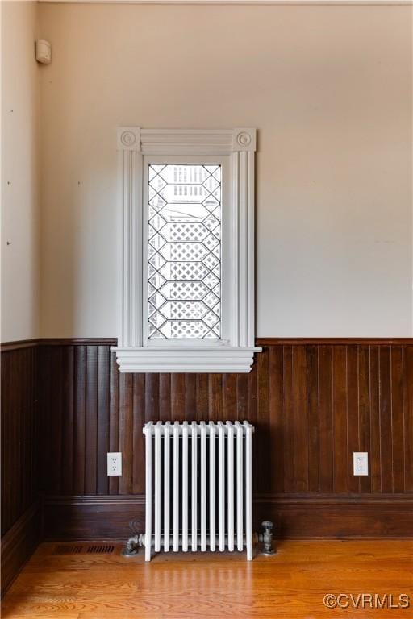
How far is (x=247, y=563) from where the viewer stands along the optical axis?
1941 mm

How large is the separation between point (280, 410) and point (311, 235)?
3.21ft

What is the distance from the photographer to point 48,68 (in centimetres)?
218

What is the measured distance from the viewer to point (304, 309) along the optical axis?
86.9 inches

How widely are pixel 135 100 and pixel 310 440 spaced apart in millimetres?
2096

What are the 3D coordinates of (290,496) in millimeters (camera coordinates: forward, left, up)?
(2182, -459, -1020)

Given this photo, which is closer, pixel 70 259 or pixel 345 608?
pixel 345 608

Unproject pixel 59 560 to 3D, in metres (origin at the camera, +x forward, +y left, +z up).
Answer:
(1.97, 0.72, -1.23)

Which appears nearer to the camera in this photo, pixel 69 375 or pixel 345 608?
pixel 345 608

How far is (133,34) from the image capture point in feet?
7.16

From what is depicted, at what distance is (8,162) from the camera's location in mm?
1830

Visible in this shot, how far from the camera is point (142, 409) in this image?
2178 mm

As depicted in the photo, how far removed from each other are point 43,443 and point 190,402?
0.83m

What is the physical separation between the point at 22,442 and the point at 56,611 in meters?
0.72

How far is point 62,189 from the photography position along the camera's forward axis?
219cm

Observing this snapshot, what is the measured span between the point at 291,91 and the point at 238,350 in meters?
1.45

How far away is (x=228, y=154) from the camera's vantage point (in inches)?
87.0

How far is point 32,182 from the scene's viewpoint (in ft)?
6.86

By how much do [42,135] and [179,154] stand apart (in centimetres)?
75

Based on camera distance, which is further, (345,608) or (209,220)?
(209,220)

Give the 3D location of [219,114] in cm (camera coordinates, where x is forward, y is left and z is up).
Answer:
(220, -7, 107)
